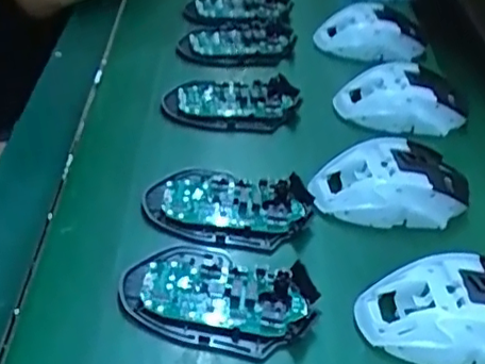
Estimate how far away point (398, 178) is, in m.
0.451
